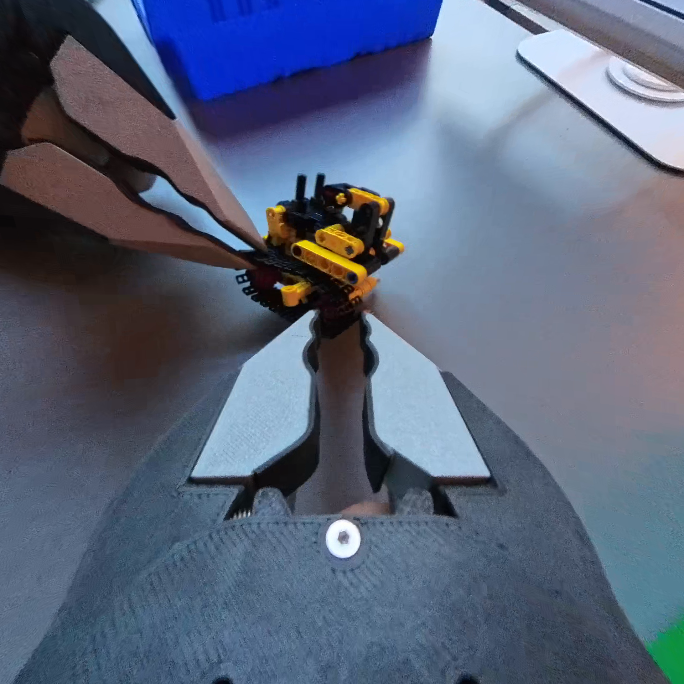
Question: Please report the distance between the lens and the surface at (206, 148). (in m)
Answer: 0.253 metres

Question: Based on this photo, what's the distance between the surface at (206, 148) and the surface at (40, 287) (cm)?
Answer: 16.9 centimetres

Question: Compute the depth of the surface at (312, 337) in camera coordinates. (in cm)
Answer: 11.2 centimetres

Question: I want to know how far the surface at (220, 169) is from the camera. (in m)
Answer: 0.243 metres

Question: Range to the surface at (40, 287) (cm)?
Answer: 19.7 centimetres

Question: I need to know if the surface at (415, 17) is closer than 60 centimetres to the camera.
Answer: yes

